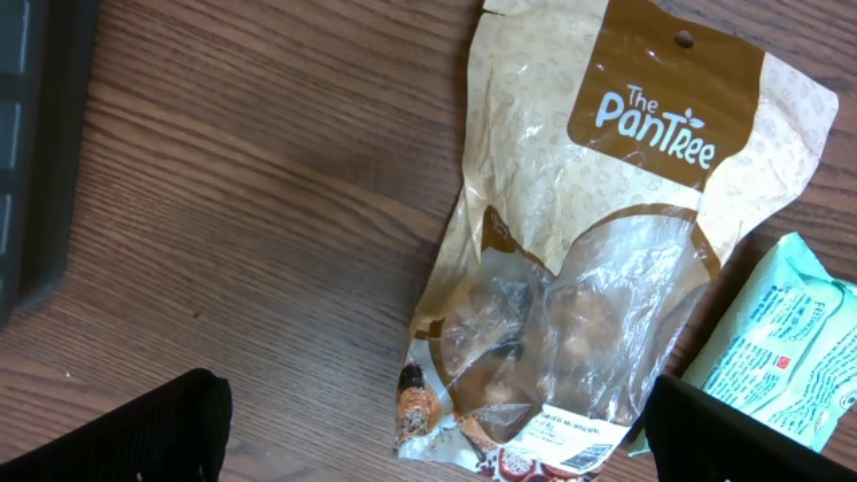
How far is the brown snack bag seen at <647, 129> from where the picture was taken? No need to be exact.

approximately 158 mm

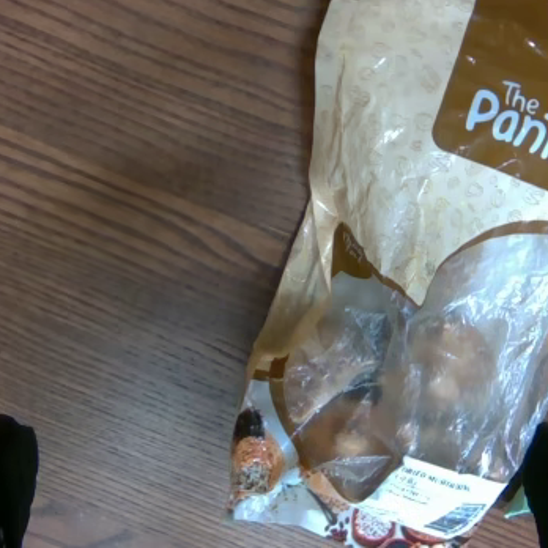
How far is the brown snack bag seen at <526, 129> from where the picture was taken? No need to be exact.

approximately 158 mm

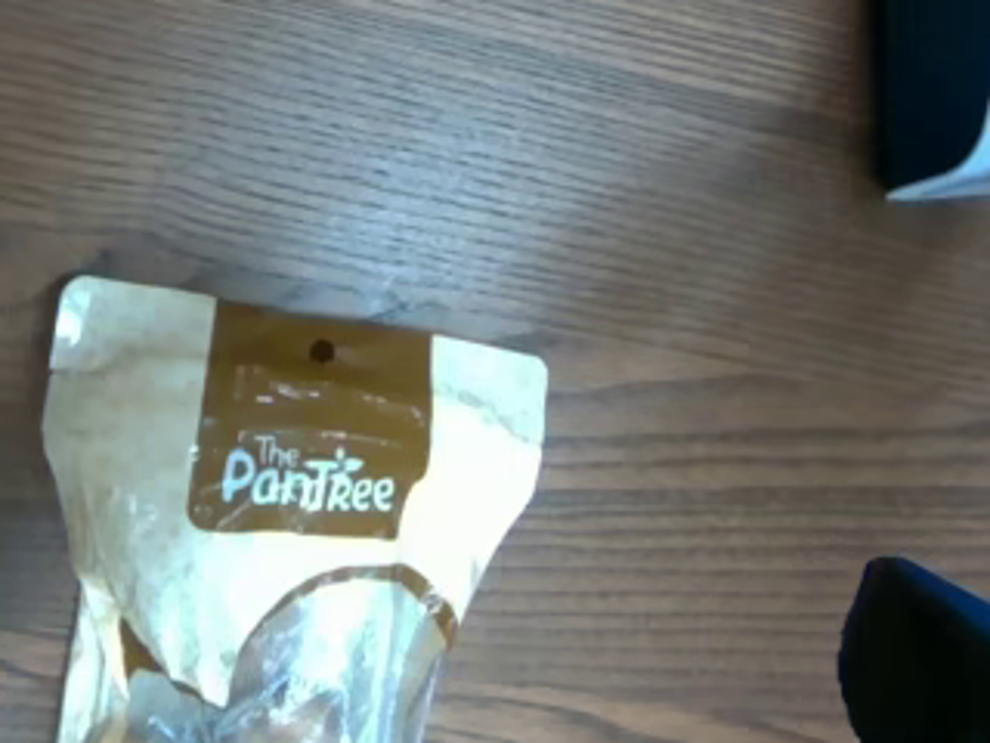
How far is the Pantree snack bag seen at <295, 456> from where the picture was taken? No need to be exact.

approximately 285 mm

